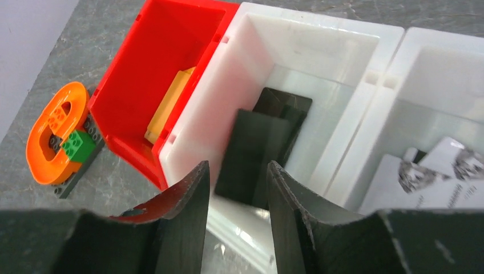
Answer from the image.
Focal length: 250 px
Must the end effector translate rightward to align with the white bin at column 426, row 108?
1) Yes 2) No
1
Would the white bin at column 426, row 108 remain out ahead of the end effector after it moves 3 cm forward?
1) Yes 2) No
1
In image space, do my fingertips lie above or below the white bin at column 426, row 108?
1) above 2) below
2
